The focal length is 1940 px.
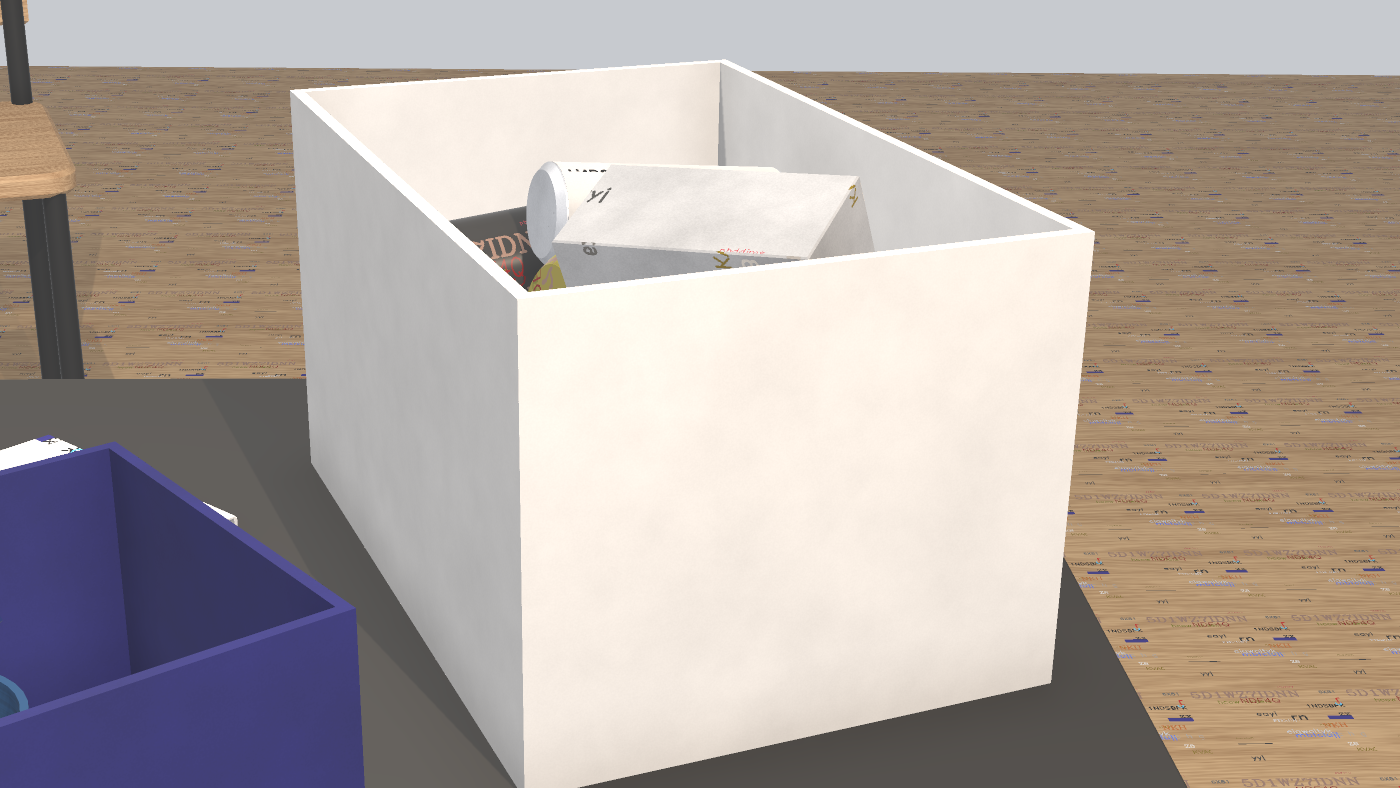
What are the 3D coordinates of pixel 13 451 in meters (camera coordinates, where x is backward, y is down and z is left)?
(-1.111, 0.033, 0.392)

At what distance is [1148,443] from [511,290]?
7.187ft

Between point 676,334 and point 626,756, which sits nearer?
point 676,334

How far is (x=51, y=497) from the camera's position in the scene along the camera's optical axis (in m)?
0.833

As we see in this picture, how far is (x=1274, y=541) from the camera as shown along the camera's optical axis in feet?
8.225

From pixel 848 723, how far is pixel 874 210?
0.897ft

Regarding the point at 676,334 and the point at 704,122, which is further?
the point at 704,122

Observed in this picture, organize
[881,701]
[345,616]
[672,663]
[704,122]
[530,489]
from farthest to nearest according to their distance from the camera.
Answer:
[704,122] > [881,701] > [672,663] > [530,489] > [345,616]

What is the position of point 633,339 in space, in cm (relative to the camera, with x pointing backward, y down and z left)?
(-75.7, -2.1, 2.6)

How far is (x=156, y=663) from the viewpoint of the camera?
2.815ft

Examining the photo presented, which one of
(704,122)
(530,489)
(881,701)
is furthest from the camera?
(704,122)

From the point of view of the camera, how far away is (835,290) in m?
0.787

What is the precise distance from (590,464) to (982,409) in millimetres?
181

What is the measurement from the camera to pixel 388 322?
91.9 centimetres

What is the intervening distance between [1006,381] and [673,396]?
0.157m

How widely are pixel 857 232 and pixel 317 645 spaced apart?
0.294 m

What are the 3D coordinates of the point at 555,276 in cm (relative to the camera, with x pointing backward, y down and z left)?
(-94.1, -5.7, 7.0)

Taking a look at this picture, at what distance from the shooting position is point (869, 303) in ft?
2.612

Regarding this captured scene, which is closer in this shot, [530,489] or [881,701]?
[530,489]

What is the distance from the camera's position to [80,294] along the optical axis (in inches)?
131.20

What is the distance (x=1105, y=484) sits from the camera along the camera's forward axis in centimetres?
266.6

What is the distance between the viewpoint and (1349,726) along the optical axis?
2.080m

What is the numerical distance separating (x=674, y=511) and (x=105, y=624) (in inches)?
10.71
